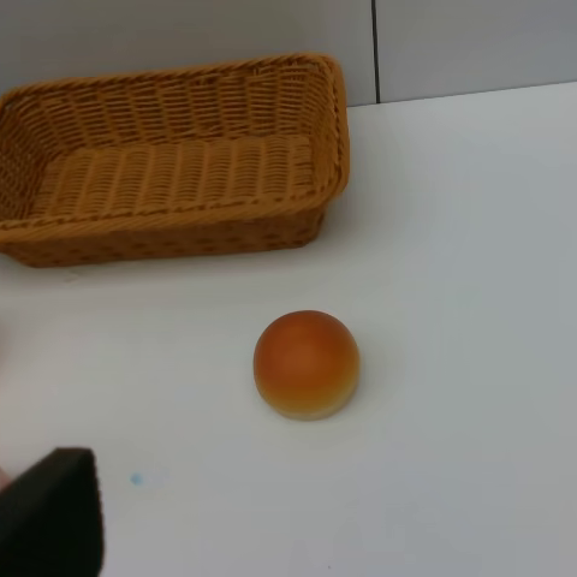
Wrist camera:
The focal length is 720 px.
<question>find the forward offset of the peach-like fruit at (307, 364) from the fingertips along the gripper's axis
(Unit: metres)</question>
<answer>0.270 metres from the fingertips.</answer>
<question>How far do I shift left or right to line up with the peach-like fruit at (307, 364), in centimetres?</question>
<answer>Looks like 1.4 centimetres left.</answer>
